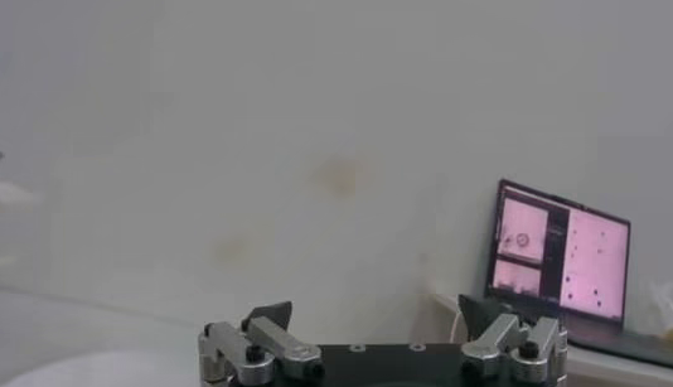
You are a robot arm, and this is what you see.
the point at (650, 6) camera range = 93.9 centimetres
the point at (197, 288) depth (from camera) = 72.8 centimetres
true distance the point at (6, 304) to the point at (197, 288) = 26.2 centimetres
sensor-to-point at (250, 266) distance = 74.7 centimetres
